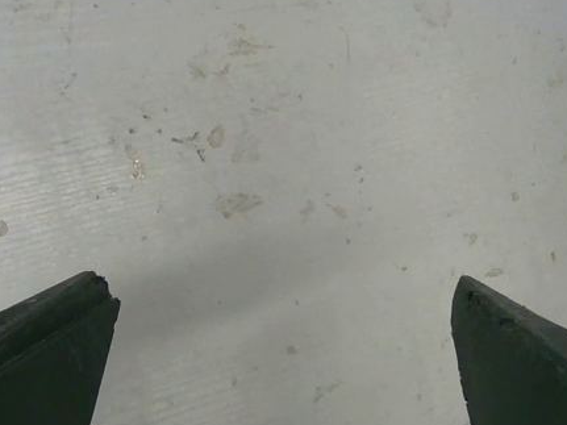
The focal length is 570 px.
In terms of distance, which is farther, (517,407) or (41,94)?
(41,94)

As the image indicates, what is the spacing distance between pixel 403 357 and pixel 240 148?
134 millimetres

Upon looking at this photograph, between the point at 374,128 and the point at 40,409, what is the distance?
0.221 m

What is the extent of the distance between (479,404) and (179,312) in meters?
0.161

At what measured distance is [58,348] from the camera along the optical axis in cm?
11.6

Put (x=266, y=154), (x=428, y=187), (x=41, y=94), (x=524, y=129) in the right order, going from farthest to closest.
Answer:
(x=524, y=129) > (x=428, y=187) > (x=266, y=154) > (x=41, y=94)

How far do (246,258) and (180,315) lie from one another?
0.129ft

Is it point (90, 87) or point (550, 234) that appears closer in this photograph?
point (90, 87)

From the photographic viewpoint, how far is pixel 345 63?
0.289 meters

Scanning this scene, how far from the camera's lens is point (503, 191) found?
31.4 cm

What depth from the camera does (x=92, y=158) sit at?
0.818 ft

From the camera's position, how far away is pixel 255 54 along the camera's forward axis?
0.275m

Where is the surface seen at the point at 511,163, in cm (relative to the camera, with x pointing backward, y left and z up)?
(-31.7, -12.8, 2.7)

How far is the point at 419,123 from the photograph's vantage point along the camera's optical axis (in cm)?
30.0

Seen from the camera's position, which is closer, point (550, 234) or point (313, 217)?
point (313, 217)

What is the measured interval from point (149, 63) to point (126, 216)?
0.070m

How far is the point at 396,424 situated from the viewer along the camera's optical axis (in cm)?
28.5

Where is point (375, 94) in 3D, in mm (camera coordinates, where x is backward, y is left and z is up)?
(-293, -48, 61)

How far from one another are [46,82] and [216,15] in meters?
0.083

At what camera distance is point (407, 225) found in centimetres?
29.4

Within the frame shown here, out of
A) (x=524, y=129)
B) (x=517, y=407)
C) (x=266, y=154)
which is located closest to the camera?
(x=517, y=407)

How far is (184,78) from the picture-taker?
0.865ft

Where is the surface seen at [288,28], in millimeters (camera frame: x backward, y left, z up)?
(-281, -3, 90)
